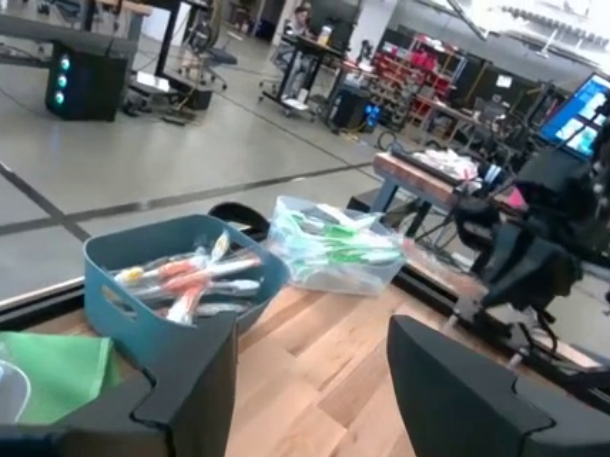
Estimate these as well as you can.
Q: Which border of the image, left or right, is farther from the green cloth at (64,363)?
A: Right.
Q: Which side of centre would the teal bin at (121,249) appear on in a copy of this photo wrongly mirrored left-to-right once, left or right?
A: Right.
